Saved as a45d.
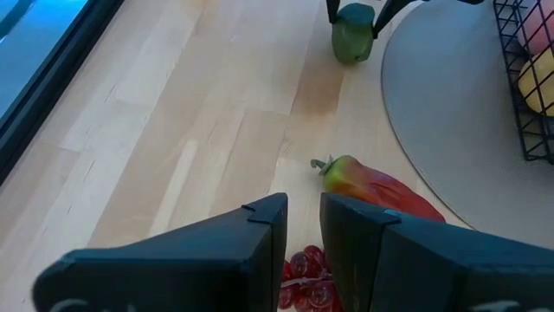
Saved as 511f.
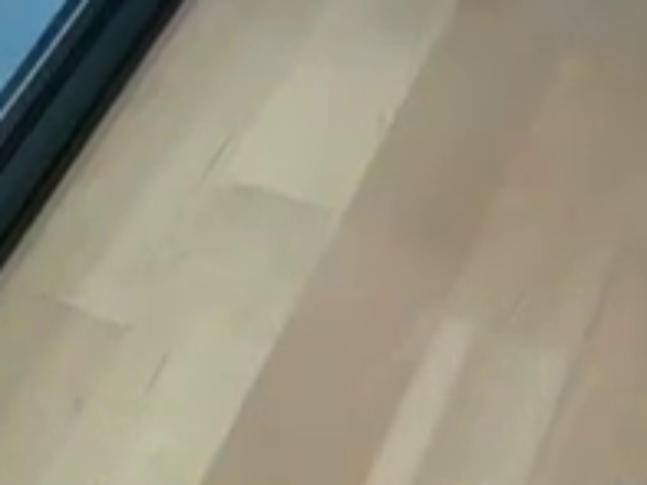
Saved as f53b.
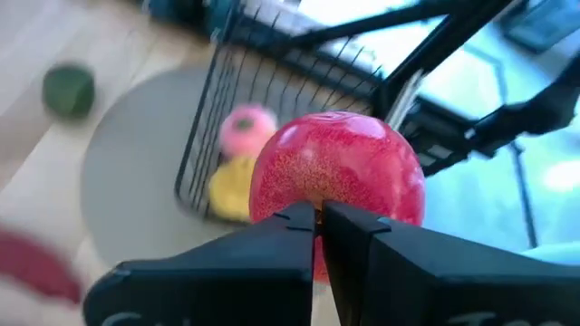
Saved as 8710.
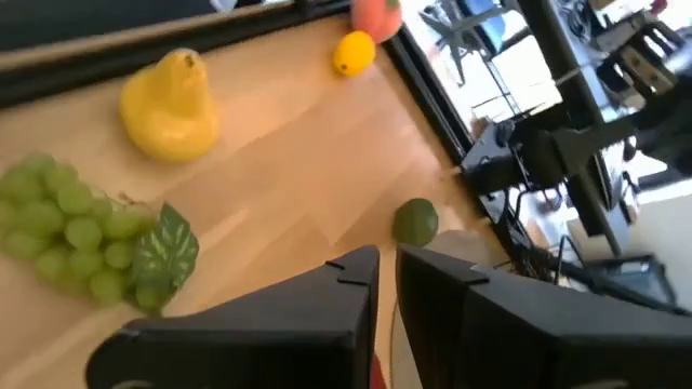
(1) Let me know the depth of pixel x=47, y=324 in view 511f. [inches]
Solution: about 14.7 in
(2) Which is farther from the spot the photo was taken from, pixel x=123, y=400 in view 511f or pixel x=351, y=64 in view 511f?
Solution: pixel x=351, y=64 in view 511f
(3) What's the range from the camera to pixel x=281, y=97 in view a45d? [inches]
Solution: about 12.5 in
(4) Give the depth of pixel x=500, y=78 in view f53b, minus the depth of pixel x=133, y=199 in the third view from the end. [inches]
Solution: 80.2 in
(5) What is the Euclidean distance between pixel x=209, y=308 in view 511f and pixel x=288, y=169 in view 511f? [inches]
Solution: about 2.5 in
